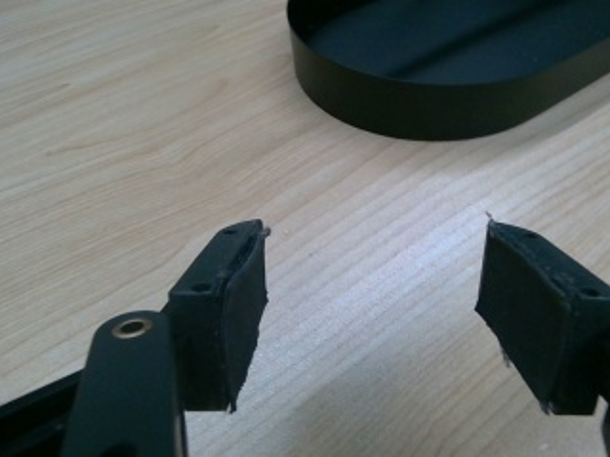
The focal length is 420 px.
- Between the light wooden tabletop near column 121, row 143 and the black oval metal tray near column 462, row 65, how far is it? (in inches) Leave out the unit.
= 7.2
- So how far away from us is the spot at pixel column 462, row 337 in this picture? (in inches) Leave out the unit.
= 5.2
- What is the direct line distance between the spot at pixel column 142, row 99 and the spot at pixel column 582, row 90? (in inches) Leave out the unit.
= 9.2
- Would the black oval metal tray near column 462, row 65 be more than 5 inches from the camera in this shot? (yes/no)
= Yes
- Taking depth into account, what's the distance between the spot at pixel column 355, row 225 and the spot at pixel column 580, row 153? (in inches) Leave out the unit.
= 4.2
